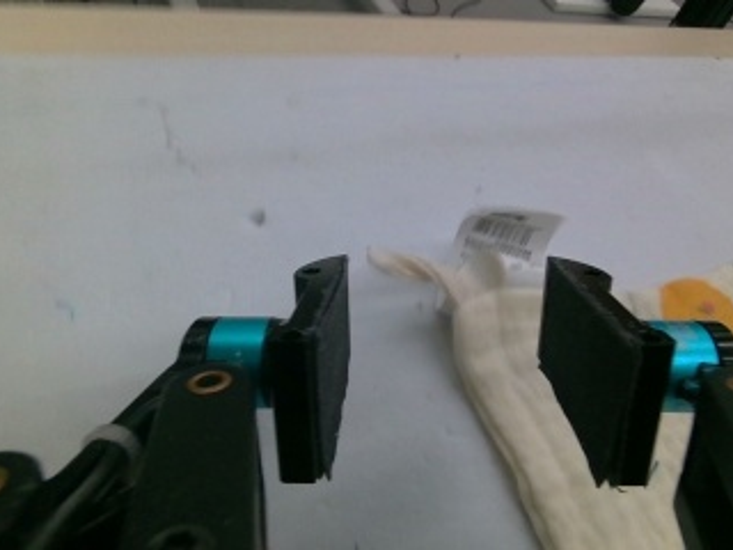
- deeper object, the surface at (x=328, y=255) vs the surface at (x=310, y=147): The surface at (x=310, y=147)
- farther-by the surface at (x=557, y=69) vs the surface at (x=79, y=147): 9.1 centimetres
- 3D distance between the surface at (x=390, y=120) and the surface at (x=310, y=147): 4.2 centimetres
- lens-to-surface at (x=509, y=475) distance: 12.9 centimetres
